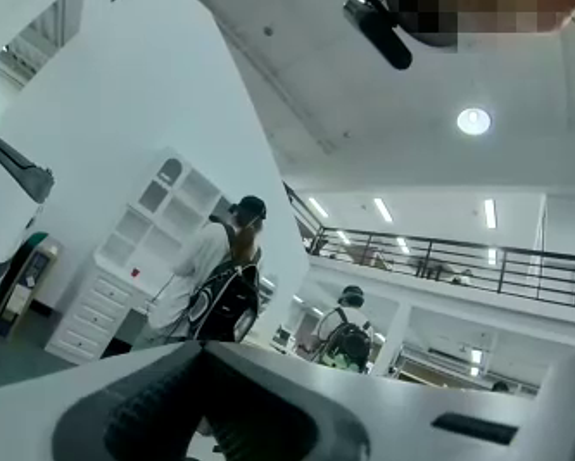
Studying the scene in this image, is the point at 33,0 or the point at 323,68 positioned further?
the point at 323,68

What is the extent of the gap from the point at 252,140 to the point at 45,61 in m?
3.138

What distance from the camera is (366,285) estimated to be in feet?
17.099

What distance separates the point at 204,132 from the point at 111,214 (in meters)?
1.251

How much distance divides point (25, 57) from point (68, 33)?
213.1cm

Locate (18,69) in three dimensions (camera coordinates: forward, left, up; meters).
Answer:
(2.272, 4.195, 2.740)

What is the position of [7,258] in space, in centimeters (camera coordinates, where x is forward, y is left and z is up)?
(61.9, 104.5, -13.2)

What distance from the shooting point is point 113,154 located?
1.787m

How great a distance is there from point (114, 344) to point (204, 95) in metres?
2.641

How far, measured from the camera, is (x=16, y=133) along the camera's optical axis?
1189 mm

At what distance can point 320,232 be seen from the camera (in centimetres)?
707.6

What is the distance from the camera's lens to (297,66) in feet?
17.800

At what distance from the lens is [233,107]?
2679 millimetres

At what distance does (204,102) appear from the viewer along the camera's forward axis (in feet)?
7.863

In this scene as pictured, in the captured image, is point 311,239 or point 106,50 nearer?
point 106,50

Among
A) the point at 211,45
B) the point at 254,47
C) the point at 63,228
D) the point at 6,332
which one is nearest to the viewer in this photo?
the point at 6,332

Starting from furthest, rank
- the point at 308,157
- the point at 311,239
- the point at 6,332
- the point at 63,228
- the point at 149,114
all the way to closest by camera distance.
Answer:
the point at 308,157 → the point at 311,239 → the point at 149,114 → the point at 63,228 → the point at 6,332

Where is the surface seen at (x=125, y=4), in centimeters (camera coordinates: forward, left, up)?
(166.5, 139.6, 225.8)

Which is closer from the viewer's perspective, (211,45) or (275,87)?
(211,45)

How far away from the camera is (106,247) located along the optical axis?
5.586ft

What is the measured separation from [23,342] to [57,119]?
174.6cm

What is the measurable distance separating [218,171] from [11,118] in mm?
1998

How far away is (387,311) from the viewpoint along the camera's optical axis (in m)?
5.547
